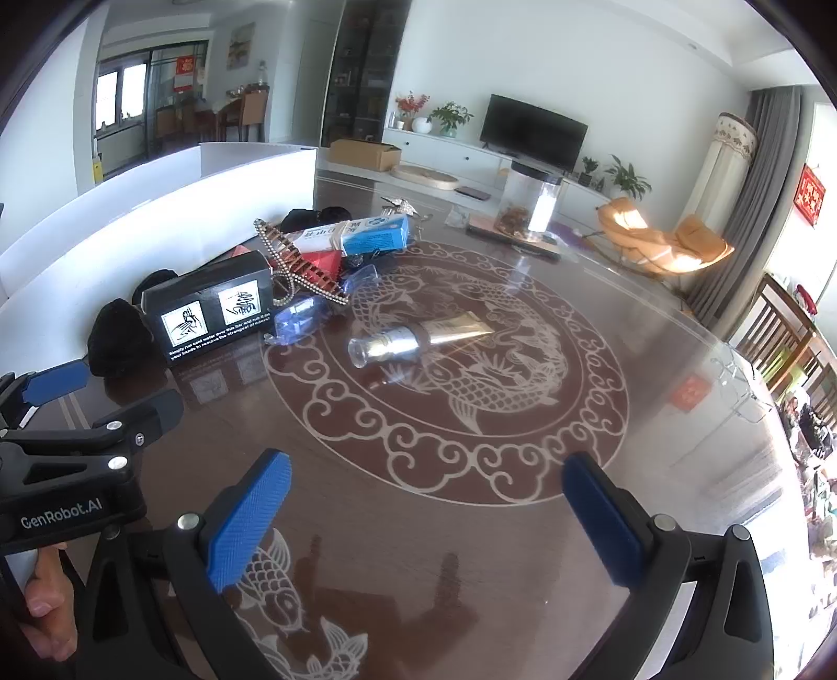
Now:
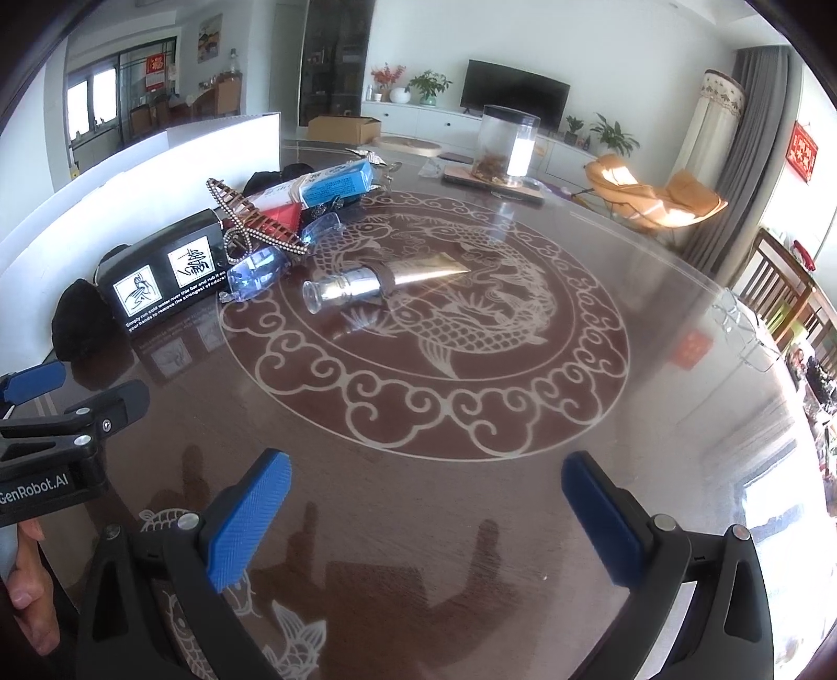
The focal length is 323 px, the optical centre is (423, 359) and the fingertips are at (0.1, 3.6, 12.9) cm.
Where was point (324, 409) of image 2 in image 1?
[368, 456]
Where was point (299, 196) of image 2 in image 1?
[340, 244]
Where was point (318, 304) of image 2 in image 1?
[364, 361]
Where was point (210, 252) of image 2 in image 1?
[258, 295]
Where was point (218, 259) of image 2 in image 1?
[266, 302]
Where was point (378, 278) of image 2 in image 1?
[416, 338]
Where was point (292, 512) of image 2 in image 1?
[340, 543]
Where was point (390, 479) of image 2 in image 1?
[424, 518]
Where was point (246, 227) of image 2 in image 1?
[291, 272]
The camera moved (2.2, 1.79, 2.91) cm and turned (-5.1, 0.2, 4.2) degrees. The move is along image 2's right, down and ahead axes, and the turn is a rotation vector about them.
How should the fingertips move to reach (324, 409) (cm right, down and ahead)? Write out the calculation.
Match in image 1: (368, 456)
Lens distortion: small
With the camera's turn undone = (368, 456) rotated by (5.1, -0.2, -4.2) degrees = (374, 429)
Disparity in x = 374 - 324 = 50 px
Pixels from centre = 374 - 423 = -49 px
Depth = (focal length · move right - pixels from centre · move ahead) / disparity = (323 · 2.2 - (-49) · 2.91) / 50 = (710.6 - (-142.59)) / 50 = 853.19 / 50 = 17.1 cm
Right of the camera ≈ -5.5 cm
Down from the camera ≈ 2.8 cm
Offset = (right, down, depth) - fingertips = (-5.5, 2.8, 17.1) - (0.1, 3.6, 12.9) = (-5.6, -0.8, 4.2) cm
Between the fingers? no
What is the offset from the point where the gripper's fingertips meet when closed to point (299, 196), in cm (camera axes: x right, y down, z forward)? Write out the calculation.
Match in image 1: (340, 244)
Lens distortion: too large to triangulate
Depth by eye ≈ 24.9 cm
Right of the camera ≈ -11.2 cm
Down from the camera ≈ -14.7 cm
Offset = (right, down, depth) - fingertips = (-11.2, -14.7, 24.9) - (0.1, 3.6, 12.9) = (-11.3, -18.3, 12.0) cm
Between the fingers? no
